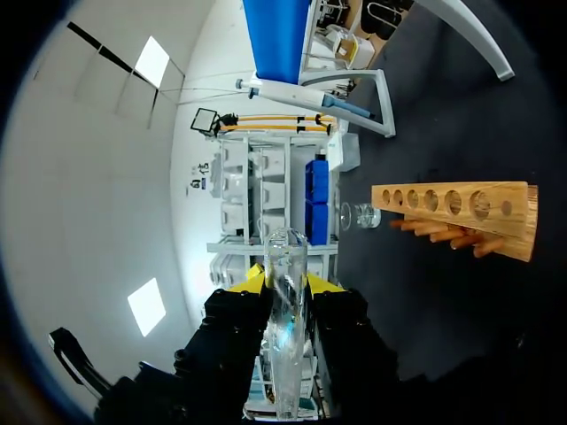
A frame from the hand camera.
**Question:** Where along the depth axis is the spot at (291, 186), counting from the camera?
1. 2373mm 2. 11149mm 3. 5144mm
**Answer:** 1. 2373mm

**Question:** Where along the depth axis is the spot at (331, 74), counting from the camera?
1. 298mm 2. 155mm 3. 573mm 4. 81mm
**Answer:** 1. 298mm

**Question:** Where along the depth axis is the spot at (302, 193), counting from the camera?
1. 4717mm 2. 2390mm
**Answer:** 2. 2390mm

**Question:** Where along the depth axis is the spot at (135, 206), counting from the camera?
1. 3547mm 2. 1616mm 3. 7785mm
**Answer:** 2. 1616mm

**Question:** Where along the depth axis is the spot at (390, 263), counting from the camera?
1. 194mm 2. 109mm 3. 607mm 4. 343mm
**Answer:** 4. 343mm

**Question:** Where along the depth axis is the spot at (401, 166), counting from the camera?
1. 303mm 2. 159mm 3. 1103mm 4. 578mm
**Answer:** 1. 303mm

